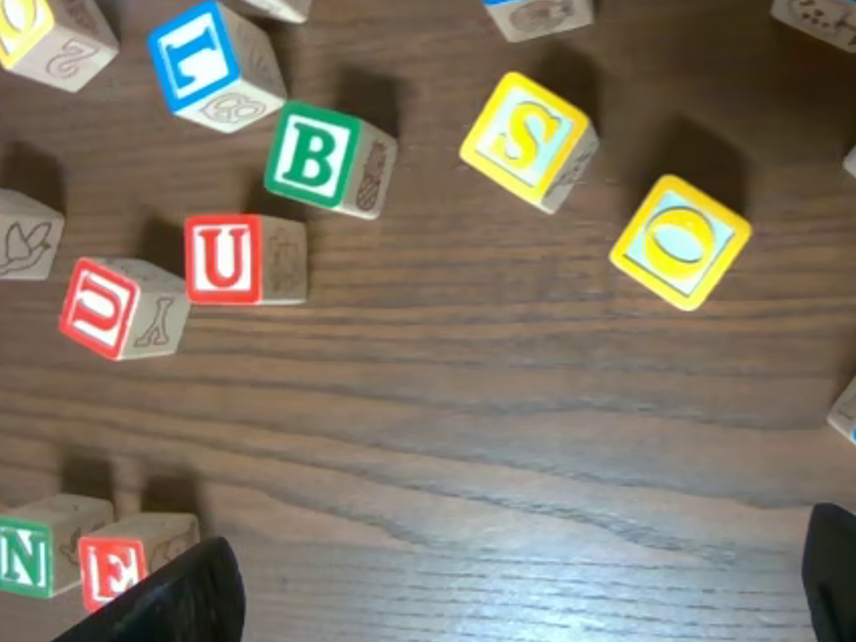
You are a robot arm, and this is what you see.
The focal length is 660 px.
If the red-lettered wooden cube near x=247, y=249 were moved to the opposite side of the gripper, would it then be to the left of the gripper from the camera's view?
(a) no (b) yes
(a) no
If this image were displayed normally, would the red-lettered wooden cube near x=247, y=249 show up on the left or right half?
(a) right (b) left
(b) left
